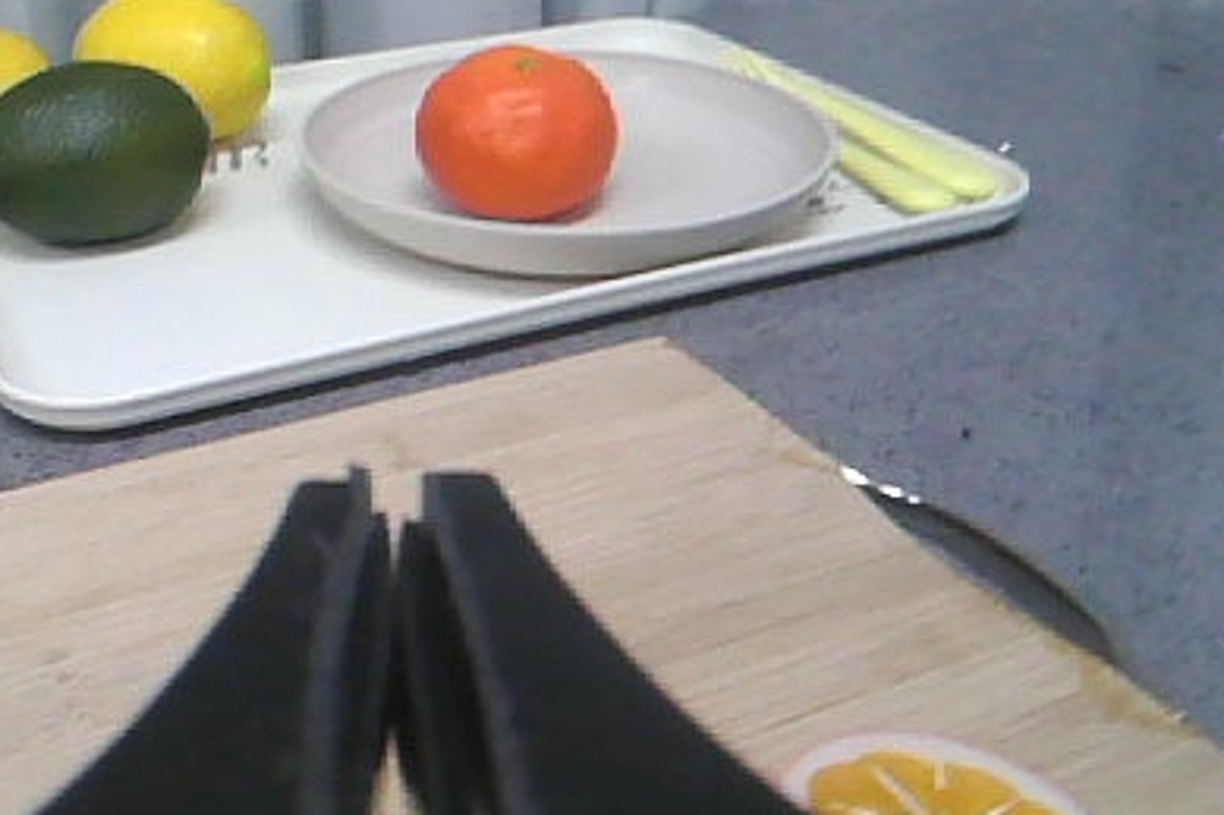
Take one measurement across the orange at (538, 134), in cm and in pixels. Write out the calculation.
Real span: about 7.0 cm
Edge pixels: (416, 122), (616, 142)
Span in pixels = sqrt((616 - 416)^2 + (142 - 122)^2) = 201 px
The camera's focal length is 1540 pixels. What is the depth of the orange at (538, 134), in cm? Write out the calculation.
Distance = focal length * real span / span in pixels = 1540 * 7.0 / 201 = 53.6 cm
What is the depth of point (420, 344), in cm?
46.4
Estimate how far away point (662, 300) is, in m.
0.505
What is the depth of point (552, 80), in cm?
53.6
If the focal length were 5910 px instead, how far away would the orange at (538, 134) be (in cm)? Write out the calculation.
Distance = focal length * real span / span in pixels = 5910 * 7.0 / 201 = 205.8 cm
